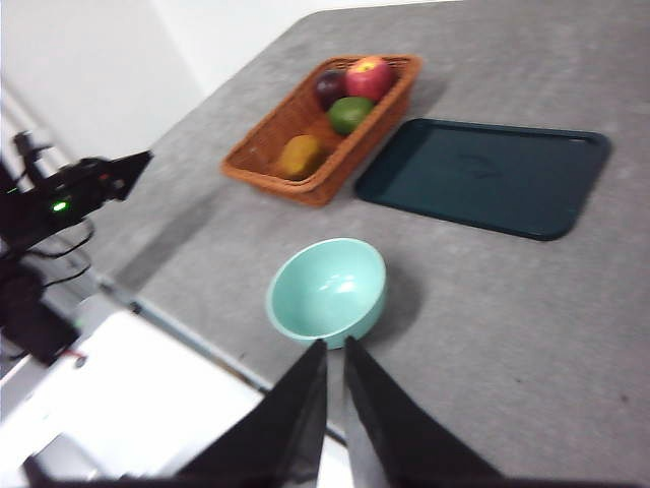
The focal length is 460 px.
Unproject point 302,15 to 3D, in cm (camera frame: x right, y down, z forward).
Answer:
(-7.8, -57.2, 116.1)

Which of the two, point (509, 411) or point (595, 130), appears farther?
point (595, 130)

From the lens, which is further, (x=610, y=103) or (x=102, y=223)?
(x=102, y=223)

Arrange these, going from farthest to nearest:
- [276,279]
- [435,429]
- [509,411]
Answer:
1. [276,279]
2. [509,411]
3. [435,429]

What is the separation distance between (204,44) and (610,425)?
151.8cm

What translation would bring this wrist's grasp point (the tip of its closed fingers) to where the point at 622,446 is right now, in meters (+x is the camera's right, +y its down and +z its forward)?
(0.202, 0.114, 0.199)

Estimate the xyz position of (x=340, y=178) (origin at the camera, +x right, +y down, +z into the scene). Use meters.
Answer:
(0.010, -0.086, 0.610)

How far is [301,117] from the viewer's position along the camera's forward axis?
726 millimetres

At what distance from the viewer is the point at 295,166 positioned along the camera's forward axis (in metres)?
0.611

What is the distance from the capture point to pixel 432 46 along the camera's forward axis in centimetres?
80.1

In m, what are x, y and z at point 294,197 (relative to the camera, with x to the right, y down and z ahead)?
(-0.052, -0.060, 0.607)

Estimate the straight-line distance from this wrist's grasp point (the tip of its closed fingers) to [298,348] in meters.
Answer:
0.363

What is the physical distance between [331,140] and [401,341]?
0.362m

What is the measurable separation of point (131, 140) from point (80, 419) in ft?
4.132

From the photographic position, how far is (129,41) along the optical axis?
4.816 ft

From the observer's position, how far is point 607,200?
18.26 inches

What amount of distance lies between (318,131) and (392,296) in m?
0.346

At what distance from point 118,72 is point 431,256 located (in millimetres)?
1377

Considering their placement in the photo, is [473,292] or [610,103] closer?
[473,292]

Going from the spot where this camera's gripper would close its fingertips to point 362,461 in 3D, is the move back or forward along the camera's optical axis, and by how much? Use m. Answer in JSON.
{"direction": "back", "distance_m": 0.029}

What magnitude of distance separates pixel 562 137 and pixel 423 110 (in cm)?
21.0

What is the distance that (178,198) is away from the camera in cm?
75.3

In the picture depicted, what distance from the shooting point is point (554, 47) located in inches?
26.47

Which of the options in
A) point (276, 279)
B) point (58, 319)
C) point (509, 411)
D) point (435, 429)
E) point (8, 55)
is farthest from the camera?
point (8, 55)

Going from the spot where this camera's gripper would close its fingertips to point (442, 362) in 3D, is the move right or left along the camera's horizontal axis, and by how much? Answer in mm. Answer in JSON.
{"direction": "right", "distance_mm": 97}

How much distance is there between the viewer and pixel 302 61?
94.6 centimetres

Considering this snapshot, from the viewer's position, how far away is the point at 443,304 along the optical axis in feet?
1.475
